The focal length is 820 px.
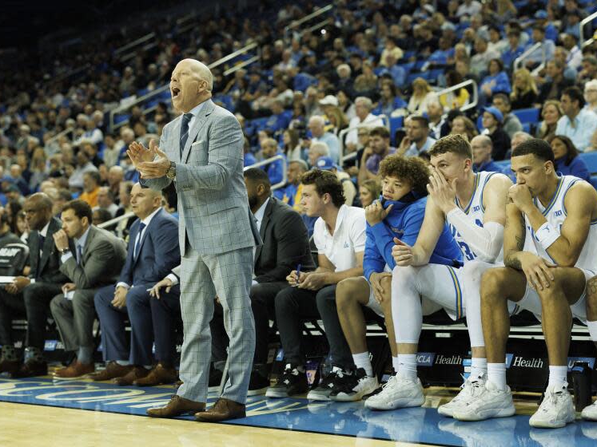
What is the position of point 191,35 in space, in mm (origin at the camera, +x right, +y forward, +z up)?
(-2434, 18508, 4278)

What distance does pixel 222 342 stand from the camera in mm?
5304

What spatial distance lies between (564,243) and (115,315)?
3348 millimetres

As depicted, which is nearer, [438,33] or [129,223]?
[129,223]

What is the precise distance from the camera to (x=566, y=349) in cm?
365

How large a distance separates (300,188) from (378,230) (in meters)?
2.89

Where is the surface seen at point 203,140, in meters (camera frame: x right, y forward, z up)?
(-0.47, 4.00, 0.41)

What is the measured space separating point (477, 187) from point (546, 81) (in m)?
5.38

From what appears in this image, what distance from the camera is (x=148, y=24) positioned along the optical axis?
21.1 metres

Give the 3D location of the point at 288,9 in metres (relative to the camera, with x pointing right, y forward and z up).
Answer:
(-0.22, 17.09, 4.48)

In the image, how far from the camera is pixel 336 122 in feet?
32.5

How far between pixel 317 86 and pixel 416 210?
26.0 ft

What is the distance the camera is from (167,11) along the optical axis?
21.5 meters

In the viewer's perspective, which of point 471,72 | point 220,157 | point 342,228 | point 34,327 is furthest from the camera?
point 471,72

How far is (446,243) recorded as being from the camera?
4.55 meters

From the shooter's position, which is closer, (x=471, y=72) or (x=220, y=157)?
(x=220, y=157)

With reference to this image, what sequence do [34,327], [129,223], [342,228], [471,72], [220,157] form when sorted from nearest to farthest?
[220,157]
[342,228]
[34,327]
[129,223]
[471,72]

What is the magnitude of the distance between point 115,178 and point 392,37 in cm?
501

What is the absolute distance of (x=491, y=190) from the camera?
421cm

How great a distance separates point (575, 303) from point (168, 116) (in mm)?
10800

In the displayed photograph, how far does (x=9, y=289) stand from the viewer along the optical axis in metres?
6.38

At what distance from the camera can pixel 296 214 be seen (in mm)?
5246

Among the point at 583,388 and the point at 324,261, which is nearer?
the point at 583,388
